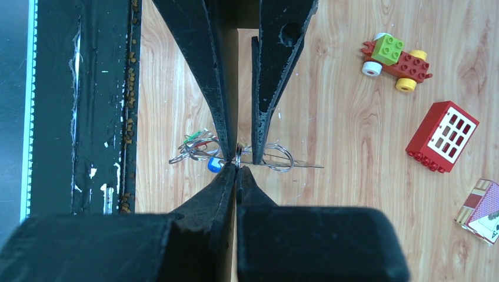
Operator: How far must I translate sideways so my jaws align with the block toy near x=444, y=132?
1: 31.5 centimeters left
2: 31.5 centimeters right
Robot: 2
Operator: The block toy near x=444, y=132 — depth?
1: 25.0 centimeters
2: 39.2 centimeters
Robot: 2
